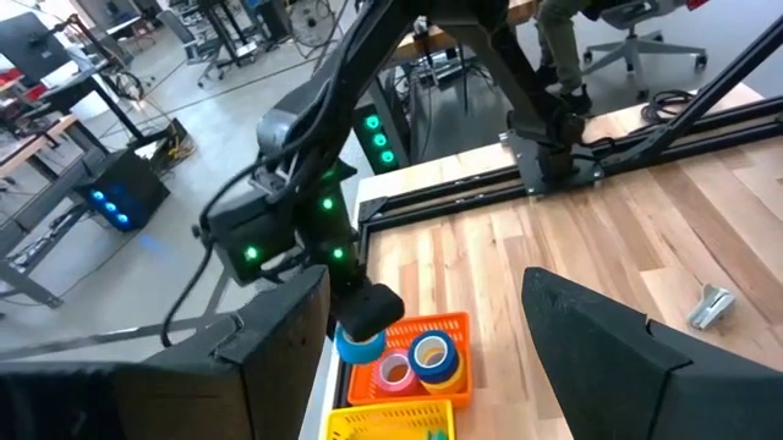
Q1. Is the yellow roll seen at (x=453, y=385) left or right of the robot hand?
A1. It's right for the yellow roll seen at (x=453, y=385).

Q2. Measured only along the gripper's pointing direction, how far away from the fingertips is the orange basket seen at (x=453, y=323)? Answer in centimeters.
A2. Estimated 35.2 centimetres.

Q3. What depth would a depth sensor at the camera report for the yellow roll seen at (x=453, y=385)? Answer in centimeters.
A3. Its depth is about 47.6 centimetres.

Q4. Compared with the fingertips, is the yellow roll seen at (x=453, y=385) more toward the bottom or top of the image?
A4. The yellow roll seen at (x=453, y=385) is closer to the bottom edge than the fingertips.

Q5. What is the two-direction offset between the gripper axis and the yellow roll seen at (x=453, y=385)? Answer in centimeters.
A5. Shift 6.0 centimetres right and 29.1 centimetres down.

